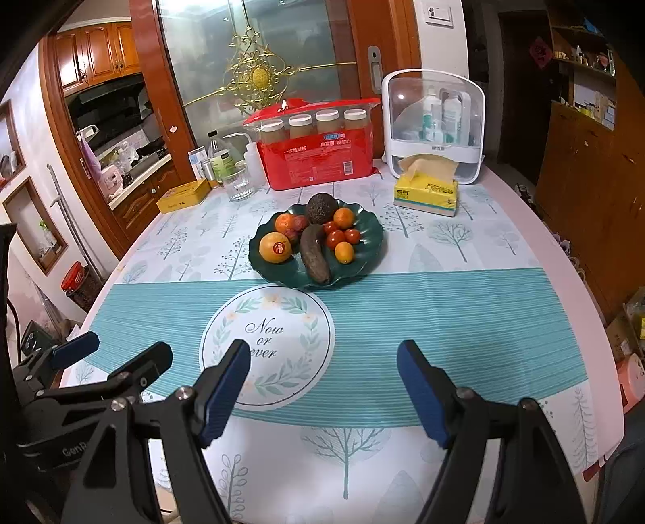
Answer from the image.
depth at the spot at (290, 322):
34.6 cm
the spot at (455, 371) vs the spot at (227, 102) farther:
The spot at (227, 102)
more distant of the spot at (231, 81) / the spot at (399, 73):
The spot at (231, 81)
